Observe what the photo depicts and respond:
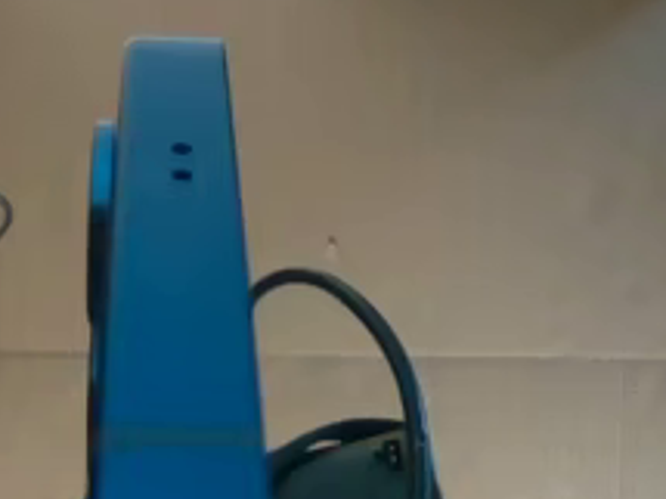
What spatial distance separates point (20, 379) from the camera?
1.038 metres

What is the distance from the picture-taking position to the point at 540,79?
41.01 inches

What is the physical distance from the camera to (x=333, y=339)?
104.2cm

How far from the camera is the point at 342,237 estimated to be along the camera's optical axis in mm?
1039

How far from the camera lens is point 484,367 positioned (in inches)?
41.25

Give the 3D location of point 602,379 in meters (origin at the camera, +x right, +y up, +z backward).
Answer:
(0.259, -0.131, -1.053)

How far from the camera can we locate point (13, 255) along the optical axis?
1035 mm

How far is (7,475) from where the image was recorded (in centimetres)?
104.5

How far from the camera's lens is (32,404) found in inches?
41.00

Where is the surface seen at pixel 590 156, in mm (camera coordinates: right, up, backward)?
(241, 88, -1046)

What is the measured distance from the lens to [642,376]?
1056mm

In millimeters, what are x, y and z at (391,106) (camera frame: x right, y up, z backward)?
(52, 140, -1036)
